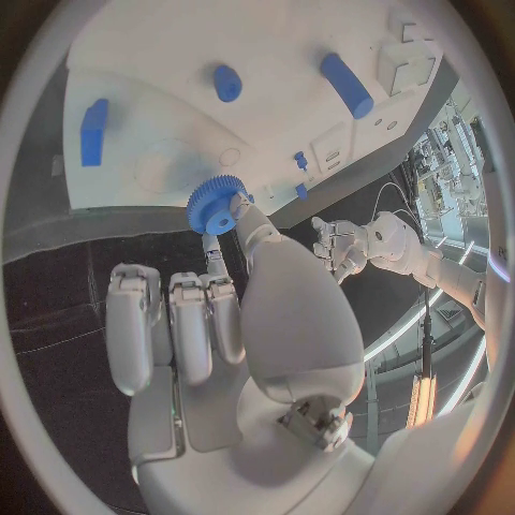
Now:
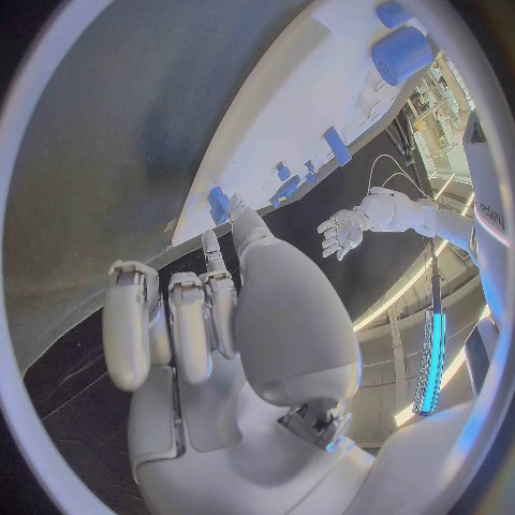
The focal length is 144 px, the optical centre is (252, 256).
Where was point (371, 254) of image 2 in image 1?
[357, 305]
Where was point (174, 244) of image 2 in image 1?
[77, 205]
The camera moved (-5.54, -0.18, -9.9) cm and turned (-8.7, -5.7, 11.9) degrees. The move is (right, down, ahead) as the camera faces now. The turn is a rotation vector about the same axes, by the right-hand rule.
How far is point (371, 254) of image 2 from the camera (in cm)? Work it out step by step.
In image 1: (357, 305)
Lens distortion: too large to triangulate
Depth ≈ 93.3 cm
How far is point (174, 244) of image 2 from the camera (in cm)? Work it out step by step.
In image 1: (77, 205)
Lens distortion: too large to triangulate
Depth ≈ 18.1 cm
